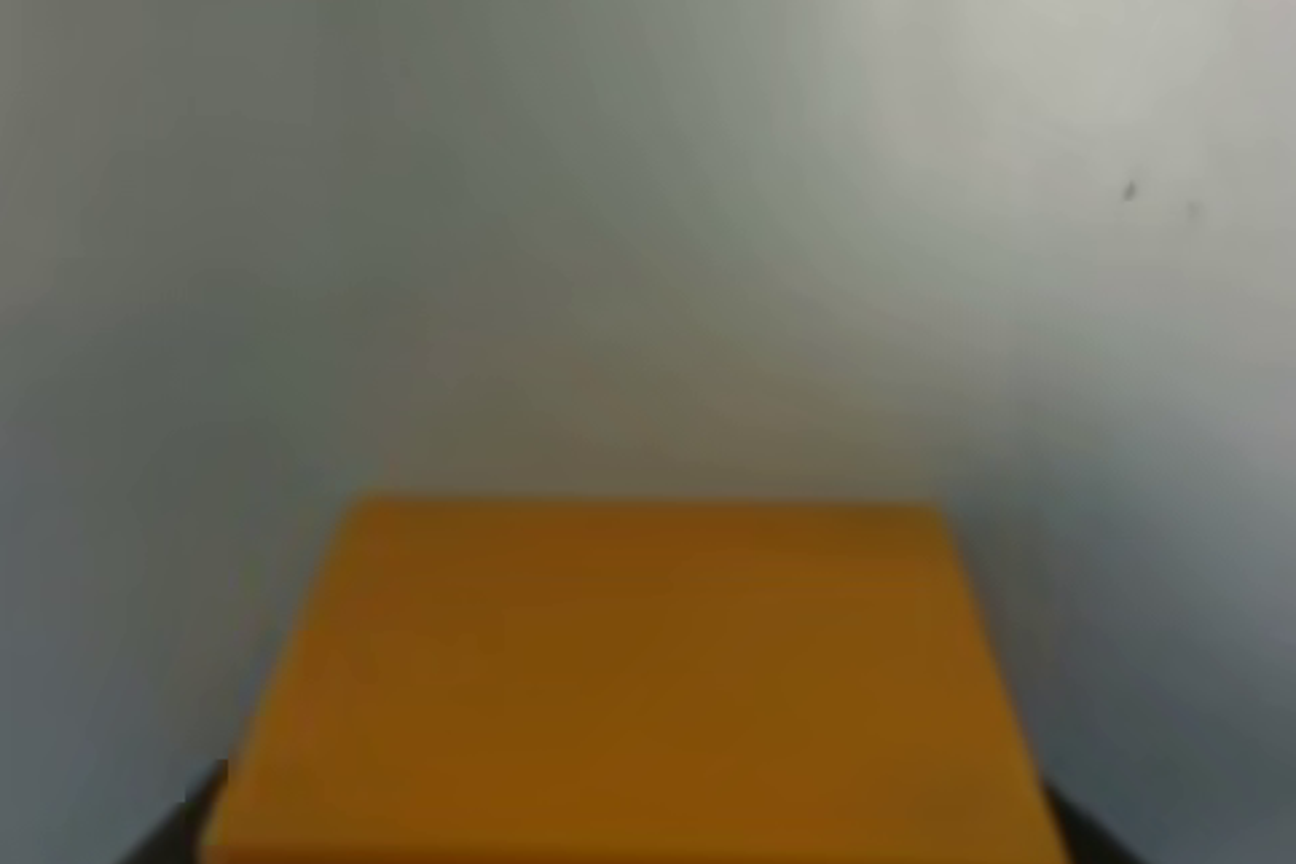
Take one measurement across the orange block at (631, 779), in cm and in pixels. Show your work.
Physical span ~ 3.9 cm
Opposite edges: (229, 779), (1037, 779)
Apparent span = 1037 - 229 = 808 px
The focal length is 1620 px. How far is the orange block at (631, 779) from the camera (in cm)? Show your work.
Depth = focal length * physical span / apparent span = 1620 * 3.9 / 808 = 7.8 cm
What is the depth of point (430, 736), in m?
0.08
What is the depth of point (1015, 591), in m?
0.11
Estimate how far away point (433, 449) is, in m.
0.11
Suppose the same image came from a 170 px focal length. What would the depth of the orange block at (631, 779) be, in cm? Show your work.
Depth = focal length * physical span / apparent span = 170 * 3.9 / 808 = 0.8 cm
